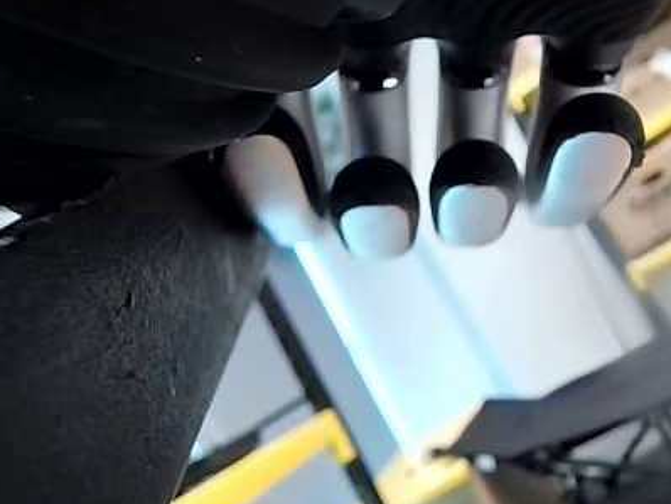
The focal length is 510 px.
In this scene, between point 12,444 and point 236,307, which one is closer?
point 12,444

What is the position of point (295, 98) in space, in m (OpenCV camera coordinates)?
(-0.007, -0.030, 0.102)

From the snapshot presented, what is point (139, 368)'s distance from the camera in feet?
0.274

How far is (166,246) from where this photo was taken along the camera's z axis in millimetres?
90

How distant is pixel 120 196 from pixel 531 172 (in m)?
0.086

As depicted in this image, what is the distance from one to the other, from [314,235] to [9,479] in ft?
0.241

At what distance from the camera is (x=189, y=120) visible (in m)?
0.071

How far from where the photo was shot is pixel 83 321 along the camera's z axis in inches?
2.99

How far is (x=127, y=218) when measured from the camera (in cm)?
8.5

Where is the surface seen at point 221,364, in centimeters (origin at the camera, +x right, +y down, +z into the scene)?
(-2.2, 2.2, 10.4)

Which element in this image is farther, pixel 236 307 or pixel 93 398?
pixel 236 307

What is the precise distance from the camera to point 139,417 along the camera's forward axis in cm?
8.3

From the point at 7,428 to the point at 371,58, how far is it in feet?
0.281

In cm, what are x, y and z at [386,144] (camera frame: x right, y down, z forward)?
(1.3, -2.6, 12.1)

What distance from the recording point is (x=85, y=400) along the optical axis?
7.5 centimetres

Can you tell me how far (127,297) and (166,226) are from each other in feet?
0.048

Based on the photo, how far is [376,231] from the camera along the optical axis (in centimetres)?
11.9

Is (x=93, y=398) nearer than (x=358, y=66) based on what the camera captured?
Yes

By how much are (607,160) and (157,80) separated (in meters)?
0.088

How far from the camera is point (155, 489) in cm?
8.6
